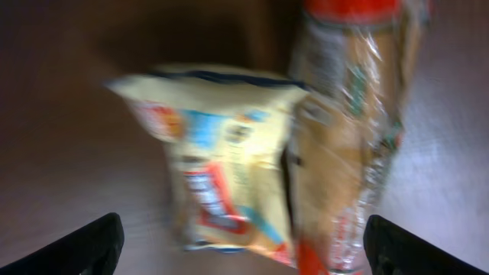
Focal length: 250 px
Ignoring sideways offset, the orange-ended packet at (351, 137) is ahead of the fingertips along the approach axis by 5.3 cm.
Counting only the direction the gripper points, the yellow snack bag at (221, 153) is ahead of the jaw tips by 7.0 cm.
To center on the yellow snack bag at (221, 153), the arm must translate left.
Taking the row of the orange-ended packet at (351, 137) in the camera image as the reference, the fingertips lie below it.
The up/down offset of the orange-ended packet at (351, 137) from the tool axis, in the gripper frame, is 1.3 cm up.
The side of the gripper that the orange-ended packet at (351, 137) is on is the right.
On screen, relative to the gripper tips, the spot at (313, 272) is lower.
